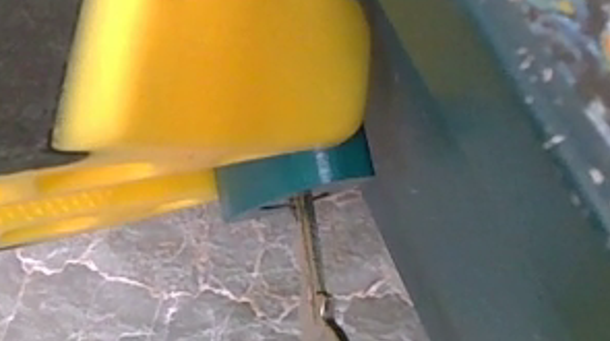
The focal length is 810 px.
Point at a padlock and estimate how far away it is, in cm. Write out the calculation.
Pixel: (288, 172)
Opposite edges: (220, 195), (368, 154)
Size in the image = sqrt((368 - 220)**2 + (195 - 154)**2) = 154 px
Real size ~ 1.8 cm
Depth = focal length * real size / size in the image = 810 * 1.8 / 154 = 9.5 cm
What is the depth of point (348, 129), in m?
0.087
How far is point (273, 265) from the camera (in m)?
0.167
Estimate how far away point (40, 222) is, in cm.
8.6
